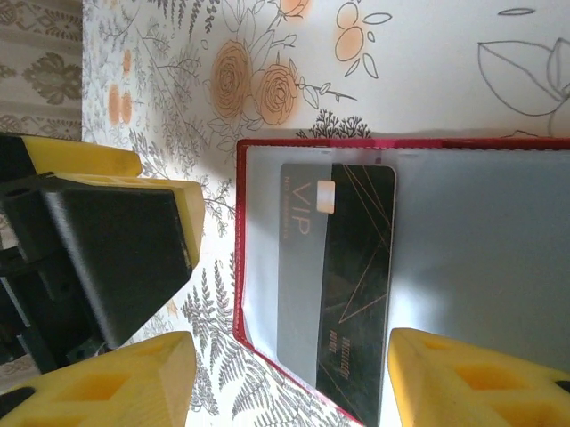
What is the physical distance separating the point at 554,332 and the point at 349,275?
62mm

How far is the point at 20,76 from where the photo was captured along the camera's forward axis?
453 millimetres

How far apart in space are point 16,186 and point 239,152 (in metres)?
0.098

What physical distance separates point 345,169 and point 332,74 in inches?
1.43

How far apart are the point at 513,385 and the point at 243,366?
0.504 ft

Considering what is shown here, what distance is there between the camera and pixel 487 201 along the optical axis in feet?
0.301

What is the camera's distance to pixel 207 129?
20.4 cm

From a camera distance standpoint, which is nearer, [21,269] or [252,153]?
[21,269]

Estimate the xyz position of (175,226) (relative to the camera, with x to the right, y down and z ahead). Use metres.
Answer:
(-0.041, 0.005, 0.126)

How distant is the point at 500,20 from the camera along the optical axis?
0.285ft

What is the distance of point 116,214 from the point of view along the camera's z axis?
11.0cm

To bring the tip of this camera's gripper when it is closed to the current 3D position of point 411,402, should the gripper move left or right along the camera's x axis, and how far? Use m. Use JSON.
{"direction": "right", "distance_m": 0.027}

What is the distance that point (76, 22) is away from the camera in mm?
467

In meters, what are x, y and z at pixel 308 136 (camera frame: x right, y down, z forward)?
(0.008, -0.031, 0.141)

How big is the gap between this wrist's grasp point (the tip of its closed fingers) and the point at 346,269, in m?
0.044

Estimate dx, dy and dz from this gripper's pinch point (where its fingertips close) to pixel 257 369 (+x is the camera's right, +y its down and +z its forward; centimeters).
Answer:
(-1.7, 4.7, 8.9)

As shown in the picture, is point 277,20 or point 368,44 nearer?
point 368,44

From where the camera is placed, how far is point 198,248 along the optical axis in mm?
139

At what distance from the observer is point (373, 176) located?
118 mm

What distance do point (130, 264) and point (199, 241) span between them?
3.2 cm

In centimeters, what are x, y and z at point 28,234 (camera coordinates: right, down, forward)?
(-7.5, 0.6, 9.9)

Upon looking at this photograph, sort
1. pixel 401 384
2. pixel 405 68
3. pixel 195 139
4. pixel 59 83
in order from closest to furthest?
1. pixel 401 384
2. pixel 405 68
3. pixel 195 139
4. pixel 59 83

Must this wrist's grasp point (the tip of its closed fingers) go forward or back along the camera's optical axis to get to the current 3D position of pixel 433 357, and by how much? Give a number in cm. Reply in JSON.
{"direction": "back", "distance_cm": 2.1}

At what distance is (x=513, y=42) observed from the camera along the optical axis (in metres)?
0.085

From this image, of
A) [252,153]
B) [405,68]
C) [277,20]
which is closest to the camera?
[405,68]

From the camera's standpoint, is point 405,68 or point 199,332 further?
point 199,332

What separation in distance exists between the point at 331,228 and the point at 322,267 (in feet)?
0.055
